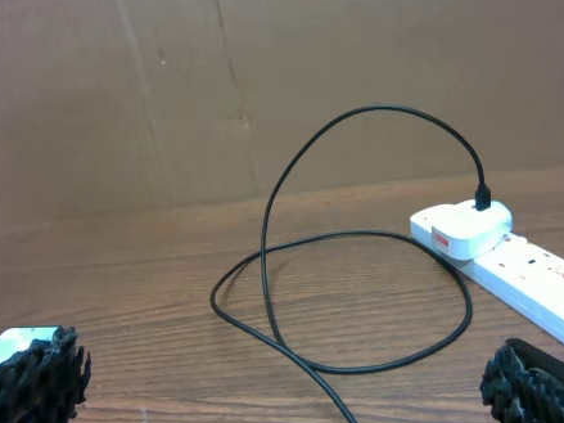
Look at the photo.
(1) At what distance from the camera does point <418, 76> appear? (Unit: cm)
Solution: Roughly 54.8 centimeters
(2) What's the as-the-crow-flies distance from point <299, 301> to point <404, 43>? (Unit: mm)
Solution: Roughly 360 millimeters
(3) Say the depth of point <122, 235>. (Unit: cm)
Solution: Roughly 62.9 centimeters
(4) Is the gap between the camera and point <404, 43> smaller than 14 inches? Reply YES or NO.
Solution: NO
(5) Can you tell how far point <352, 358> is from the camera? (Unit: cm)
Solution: Roughly 33.2 centimeters
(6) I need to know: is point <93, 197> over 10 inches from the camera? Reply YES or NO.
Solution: YES
